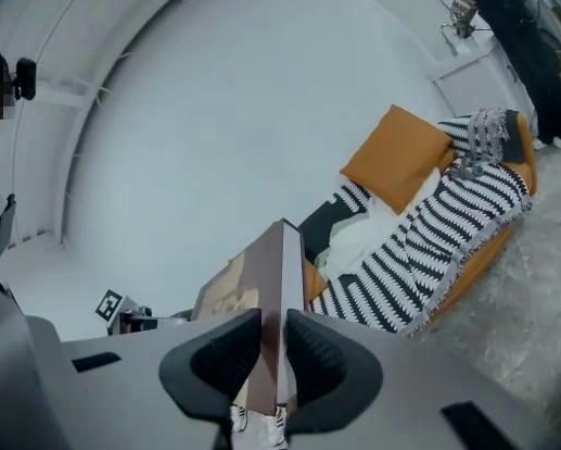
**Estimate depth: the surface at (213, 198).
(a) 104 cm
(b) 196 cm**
(a) 104 cm

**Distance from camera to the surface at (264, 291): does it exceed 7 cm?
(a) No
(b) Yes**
(b) Yes

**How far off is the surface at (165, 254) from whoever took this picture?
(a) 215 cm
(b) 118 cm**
(b) 118 cm

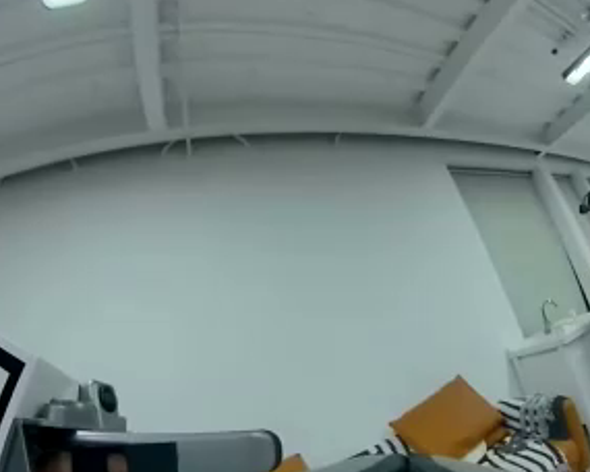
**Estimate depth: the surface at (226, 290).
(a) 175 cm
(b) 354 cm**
(a) 175 cm

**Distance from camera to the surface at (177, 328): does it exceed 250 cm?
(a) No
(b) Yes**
(a) No

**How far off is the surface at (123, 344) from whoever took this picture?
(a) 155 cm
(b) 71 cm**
(a) 155 cm

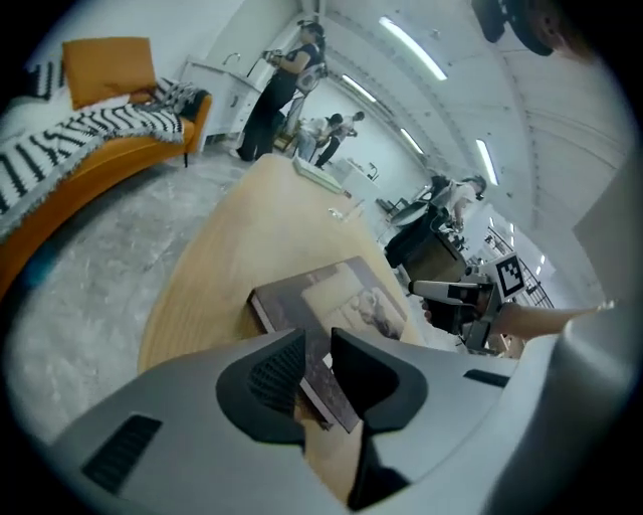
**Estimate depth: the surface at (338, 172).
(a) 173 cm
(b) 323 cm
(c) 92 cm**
(b) 323 cm

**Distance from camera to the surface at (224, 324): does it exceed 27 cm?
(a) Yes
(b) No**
(b) No

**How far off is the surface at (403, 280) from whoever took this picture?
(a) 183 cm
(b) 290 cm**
(a) 183 cm

